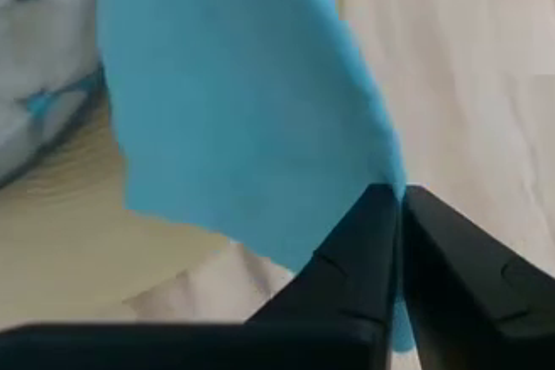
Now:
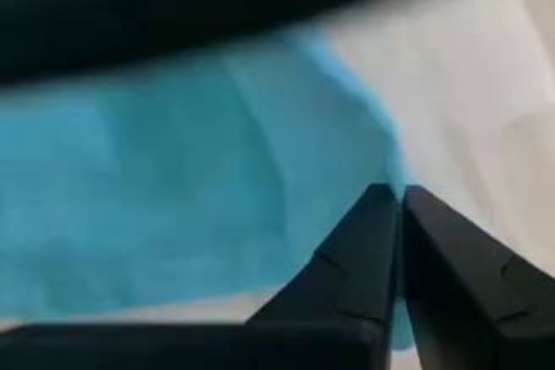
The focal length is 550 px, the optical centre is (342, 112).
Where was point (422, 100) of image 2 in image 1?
[491, 54]
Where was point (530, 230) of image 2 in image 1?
[541, 138]
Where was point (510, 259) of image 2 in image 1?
on the gripper
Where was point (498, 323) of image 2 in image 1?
on the gripper
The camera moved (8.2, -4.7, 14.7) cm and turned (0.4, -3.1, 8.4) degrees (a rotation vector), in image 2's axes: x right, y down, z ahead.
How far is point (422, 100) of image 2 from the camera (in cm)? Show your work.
In image 1: (491, 54)
Lens distortion: small
Without the rotation = (491, 54) rotated by (-0.4, 3.1, -8.4) degrees = (513, 33)
Shift in x = 513 − 422 = 91 px
Pixels from centre = 513 − 342 = 171 px
Depth = (focal length × move right − pixels from centre × move ahead) / shift = (550 × 8.2 − 171 × 14.7) / 91 = (4510 − 2513.7) / 91 = 1996.3 / 91 = 21.9 cm
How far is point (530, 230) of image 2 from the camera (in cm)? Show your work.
In image 1: (541, 138)
Lens distortion: small
Without the rotation = (541, 138) rotated by (-0.4, 3.1, -8.4) degrees = (577, 110)
Shift in y = 110 − 230 = -120 px
Pixels from centre = 110 − 112 = -2 px
Depth = (focal length × move down − pixels from centre × move ahead) / shift = (550 × (-4.7) − (-2) × 14.7) / (-120) = (-2585 − (-29.4)) / (-120) = -2555.6 / (-120) = 21.3 cm
